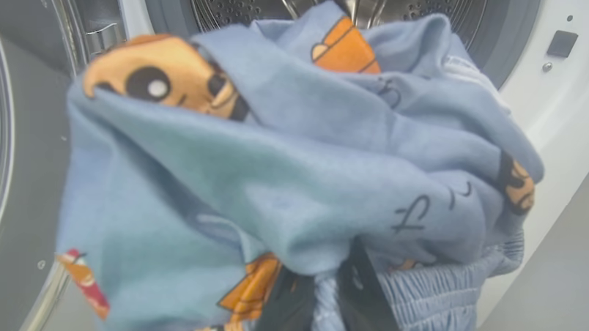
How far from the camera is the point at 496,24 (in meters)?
0.305

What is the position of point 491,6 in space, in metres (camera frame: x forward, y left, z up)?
(0.306, -0.177, 0.144)

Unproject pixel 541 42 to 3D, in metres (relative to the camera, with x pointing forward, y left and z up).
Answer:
(0.302, -0.224, 0.113)

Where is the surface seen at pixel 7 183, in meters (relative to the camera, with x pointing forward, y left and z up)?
(0.208, 0.157, -0.010)

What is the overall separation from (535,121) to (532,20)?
0.105 meters

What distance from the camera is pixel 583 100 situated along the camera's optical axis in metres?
0.310

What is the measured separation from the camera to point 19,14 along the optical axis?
172 millimetres

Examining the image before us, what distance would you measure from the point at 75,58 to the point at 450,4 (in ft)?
1.072

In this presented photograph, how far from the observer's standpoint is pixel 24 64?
0.187m

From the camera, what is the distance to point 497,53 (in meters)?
0.311

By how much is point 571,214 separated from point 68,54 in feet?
3.489

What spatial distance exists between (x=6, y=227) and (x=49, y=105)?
7.3 centimetres

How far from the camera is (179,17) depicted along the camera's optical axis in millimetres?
320

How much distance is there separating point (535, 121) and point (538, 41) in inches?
3.31

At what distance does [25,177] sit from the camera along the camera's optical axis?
0.207 meters

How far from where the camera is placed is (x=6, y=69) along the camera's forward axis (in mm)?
188

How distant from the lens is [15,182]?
0.207m
